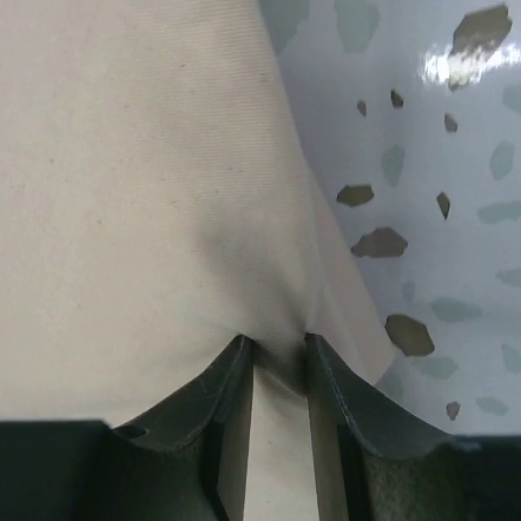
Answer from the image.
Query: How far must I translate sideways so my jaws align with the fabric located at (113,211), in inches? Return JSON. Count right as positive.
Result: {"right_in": -2.0}
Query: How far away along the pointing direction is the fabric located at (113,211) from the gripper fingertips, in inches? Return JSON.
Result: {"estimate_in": 1.1}
